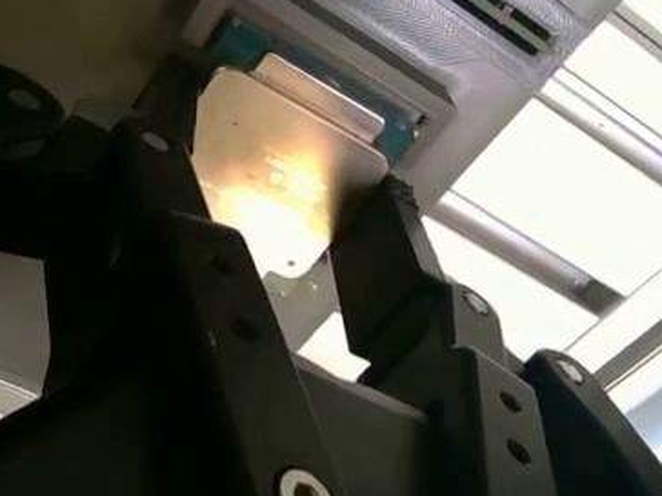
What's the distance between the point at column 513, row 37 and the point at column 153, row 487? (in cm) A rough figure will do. Roughly 10 cm in a straight line.
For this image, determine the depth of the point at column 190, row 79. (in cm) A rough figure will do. The point at column 190, row 79 sits about 13 cm away.
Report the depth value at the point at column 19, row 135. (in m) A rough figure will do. Maybe 0.10 m.
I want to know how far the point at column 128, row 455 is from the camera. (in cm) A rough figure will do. Roughly 7 cm from the viewpoint.
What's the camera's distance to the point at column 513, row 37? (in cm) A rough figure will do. Around 13 cm.
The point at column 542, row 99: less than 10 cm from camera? no
